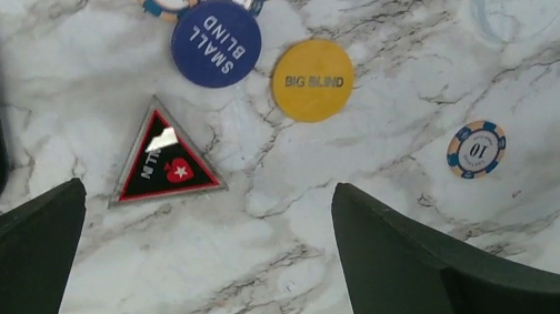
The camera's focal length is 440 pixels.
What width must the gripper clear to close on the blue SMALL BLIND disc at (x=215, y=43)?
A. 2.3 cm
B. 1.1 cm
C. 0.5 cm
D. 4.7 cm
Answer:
D. 4.7 cm
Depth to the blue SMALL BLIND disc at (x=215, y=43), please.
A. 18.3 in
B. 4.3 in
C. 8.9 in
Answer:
C. 8.9 in
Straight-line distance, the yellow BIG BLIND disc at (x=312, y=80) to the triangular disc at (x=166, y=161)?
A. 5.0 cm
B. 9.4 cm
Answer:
B. 9.4 cm
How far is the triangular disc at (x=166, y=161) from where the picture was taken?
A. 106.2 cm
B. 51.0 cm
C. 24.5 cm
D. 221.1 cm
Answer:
C. 24.5 cm
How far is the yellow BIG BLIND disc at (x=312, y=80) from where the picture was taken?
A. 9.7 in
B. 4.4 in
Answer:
A. 9.7 in
